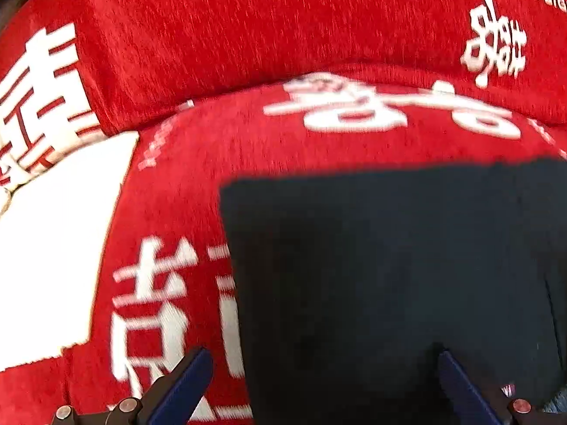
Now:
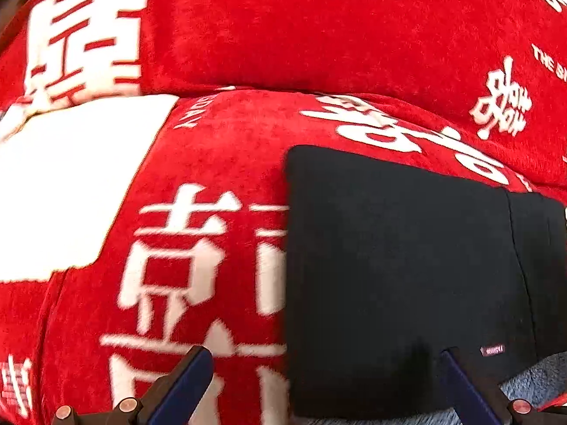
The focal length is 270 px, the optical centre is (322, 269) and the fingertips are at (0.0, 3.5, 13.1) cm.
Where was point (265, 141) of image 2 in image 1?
[220, 165]
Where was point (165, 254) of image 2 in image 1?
[139, 323]
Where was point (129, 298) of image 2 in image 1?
[120, 372]
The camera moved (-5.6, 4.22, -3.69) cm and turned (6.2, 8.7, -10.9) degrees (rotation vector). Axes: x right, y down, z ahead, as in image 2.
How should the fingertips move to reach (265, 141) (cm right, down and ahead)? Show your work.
In image 1: (220, 165)
Lens distortion: large, but it mostly cancels out here
Without the rotation = (220, 165) rotated by (-6.2, -8.7, 10.9) degrees = (195, 170)
Shift in x = 195 − 265 = -70 px
Pixels from centre = 195 − 322 = -127 px
Depth = (focal length × move right − pixels from centre × move ahead) / shift = (270 × (-5.6) − (-127) × (-3.69)) / (-70) = (-1512 − 468.63) / (-70) = -1980.63 / (-70) = 28.3 cm
Right of the camera ≈ -6.6 cm
Down from the camera ≈ -14.7 cm
Offset = (right, down, depth) − fingertips = (-6.6, -14.7, 28.3) − (0.0, 3.5, 13.1) = (-6.6, -18.2, 15.2) cm
Between the fingers? no
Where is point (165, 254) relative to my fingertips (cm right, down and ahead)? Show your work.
In image 1: (139, 323)
Lens distortion: too large to triangulate
Estimated depth ≈ 18.6 cm
Right of the camera ≈ -12.3 cm
Down from the camera ≈ -1.2 cm
Offset = (right, down, depth) − fingertips = (-12.3, -1.2, 18.6) − (0.0, 3.5, 13.1) = (-12.3, -4.7, 5.5) cm
Between the fingers? no
